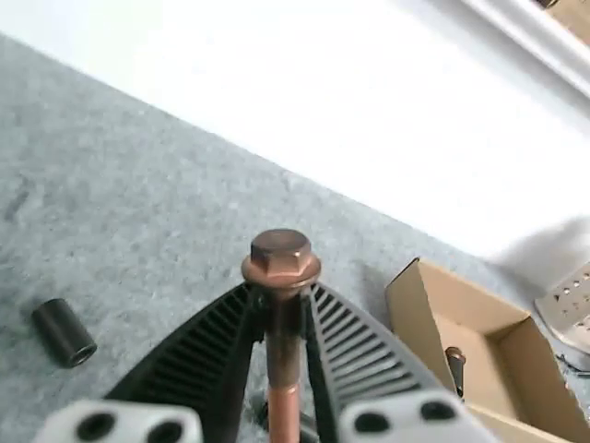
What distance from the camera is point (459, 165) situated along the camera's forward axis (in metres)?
0.495

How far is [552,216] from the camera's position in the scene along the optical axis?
1.784 feet

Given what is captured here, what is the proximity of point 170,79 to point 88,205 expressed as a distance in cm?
17.9

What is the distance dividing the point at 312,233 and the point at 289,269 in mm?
317

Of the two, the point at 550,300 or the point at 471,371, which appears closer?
the point at 471,371

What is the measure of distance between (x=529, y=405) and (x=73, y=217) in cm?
43.0

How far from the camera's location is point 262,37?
0.402 meters

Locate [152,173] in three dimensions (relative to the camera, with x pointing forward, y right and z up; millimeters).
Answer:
(370, -126, 43)

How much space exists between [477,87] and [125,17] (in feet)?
1.172

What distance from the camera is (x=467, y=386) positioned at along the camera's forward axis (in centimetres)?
37.4

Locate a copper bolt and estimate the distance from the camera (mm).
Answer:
(281, 277), 112 mm

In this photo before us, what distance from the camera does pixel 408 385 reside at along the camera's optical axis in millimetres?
82

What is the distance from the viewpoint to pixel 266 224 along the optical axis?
401mm

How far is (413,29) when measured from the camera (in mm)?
407

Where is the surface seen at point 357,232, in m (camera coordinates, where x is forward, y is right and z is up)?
(0.481, 0.073, -0.012)

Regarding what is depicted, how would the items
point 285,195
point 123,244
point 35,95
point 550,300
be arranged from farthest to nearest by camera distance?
point 550,300, point 285,195, point 35,95, point 123,244

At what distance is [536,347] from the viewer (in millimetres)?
417

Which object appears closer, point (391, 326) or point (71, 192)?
point (71, 192)
